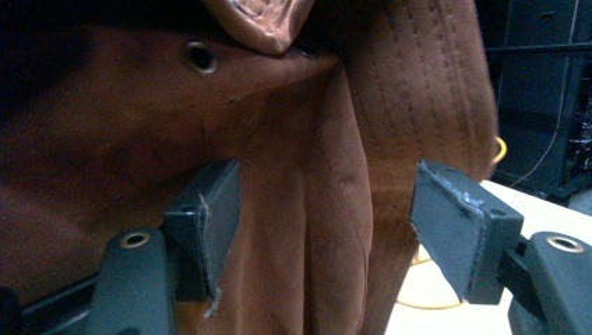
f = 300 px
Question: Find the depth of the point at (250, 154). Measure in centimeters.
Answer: Roughly 10.9 cm

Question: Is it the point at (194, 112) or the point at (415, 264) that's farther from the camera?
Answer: The point at (415, 264)

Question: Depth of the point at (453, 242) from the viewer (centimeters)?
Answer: Roughly 7.7 cm

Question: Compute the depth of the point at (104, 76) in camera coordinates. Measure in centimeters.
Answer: Roughly 7.8 cm

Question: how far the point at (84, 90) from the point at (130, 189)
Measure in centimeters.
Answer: Roughly 2.8 cm

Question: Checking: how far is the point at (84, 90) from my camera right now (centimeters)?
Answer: Roughly 7.0 cm

